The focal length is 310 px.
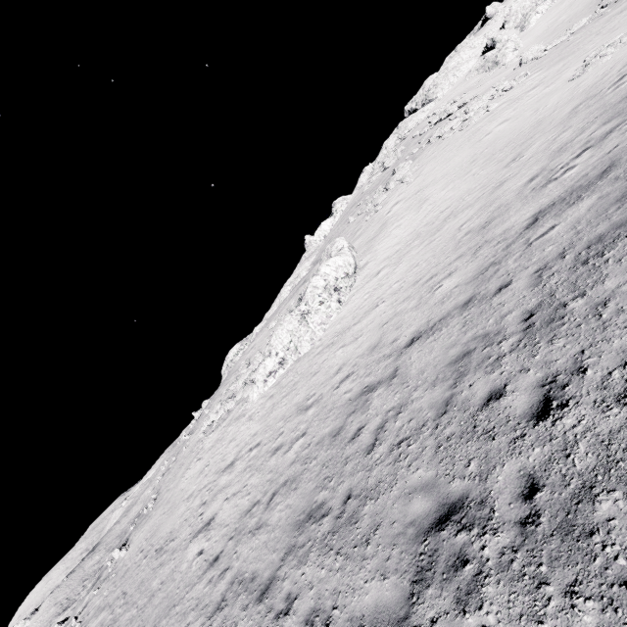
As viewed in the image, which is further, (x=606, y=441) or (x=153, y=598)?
(x=153, y=598)

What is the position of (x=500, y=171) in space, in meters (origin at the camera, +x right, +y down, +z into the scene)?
(10.26, -7.78, 17.23)

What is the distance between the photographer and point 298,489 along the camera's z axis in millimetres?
9328

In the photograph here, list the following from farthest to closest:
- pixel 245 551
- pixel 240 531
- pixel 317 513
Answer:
pixel 240 531 > pixel 245 551 > pixel 317 513

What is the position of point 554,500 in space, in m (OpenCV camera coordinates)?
(3.01, 2.33, 3.92)

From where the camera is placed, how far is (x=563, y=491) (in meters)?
3.91

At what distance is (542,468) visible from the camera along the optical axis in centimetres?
431

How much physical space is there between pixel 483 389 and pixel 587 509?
290 cm

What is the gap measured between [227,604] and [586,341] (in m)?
9.99

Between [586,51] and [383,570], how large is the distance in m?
34.2

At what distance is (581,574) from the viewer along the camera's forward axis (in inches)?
126

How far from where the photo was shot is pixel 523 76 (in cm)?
2814

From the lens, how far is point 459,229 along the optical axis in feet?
50.4

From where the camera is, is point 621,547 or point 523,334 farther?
point 523,334

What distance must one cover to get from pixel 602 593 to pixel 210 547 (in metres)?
11.9

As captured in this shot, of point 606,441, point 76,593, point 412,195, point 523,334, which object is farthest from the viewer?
point 76,593

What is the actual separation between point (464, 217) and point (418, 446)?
43.8ft

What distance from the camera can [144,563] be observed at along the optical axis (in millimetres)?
15305

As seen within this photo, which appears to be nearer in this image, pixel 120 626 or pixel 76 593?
pixel 120 626

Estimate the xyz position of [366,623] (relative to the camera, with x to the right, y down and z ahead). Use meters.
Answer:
(0.79, 4.58, 4.63)

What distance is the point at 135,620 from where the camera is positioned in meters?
11.7

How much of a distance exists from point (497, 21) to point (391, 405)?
9972 centimetres

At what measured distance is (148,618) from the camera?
11008mm
